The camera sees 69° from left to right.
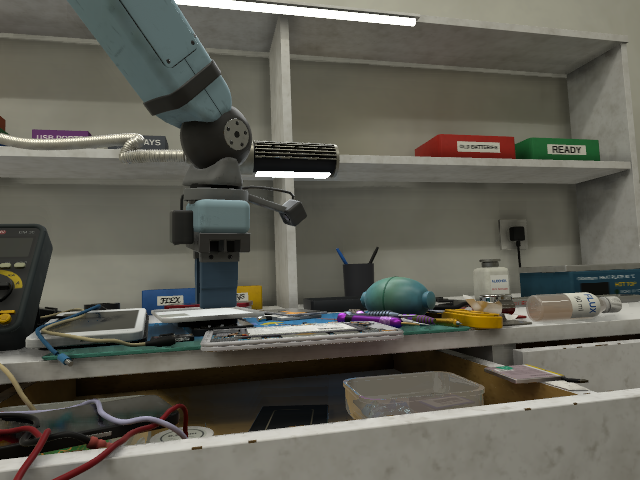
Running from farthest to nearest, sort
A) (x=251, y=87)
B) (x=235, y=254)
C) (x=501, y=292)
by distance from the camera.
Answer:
(x=251, y=87) > (x=501, y=292) > (x=235, y=254)

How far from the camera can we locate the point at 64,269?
101.5 cm

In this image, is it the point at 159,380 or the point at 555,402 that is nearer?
the point at 555,402

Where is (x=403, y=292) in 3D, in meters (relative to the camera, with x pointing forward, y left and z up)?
(0.562, -0.101, -0.064)

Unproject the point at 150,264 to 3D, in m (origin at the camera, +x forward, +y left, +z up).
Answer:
(1.056, 0.387, -0.056)

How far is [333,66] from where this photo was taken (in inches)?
47.23

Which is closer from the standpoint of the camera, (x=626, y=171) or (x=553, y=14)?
(x=626, y=171)

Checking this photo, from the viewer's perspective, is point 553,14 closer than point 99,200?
No

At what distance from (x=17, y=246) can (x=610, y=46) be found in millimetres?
1359

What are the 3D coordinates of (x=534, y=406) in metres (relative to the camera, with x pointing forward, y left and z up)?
(0.293, -0.136, -0.105)

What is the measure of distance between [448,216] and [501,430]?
999mm

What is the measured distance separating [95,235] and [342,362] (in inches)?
25.87

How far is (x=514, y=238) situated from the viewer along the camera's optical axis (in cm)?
124.1

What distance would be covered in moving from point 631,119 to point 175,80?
116.6cm

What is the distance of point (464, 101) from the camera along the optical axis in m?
1.279

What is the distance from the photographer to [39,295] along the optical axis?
0.514 metres

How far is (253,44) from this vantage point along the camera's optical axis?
110.0 cm

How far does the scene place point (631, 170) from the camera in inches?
44.85

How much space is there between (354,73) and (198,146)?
838 mm

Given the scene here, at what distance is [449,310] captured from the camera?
0.554 m

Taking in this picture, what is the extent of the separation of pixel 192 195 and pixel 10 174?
0.706 metres

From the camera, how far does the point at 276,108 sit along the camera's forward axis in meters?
1.037

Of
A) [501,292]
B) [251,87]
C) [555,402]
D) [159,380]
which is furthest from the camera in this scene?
[251,87]
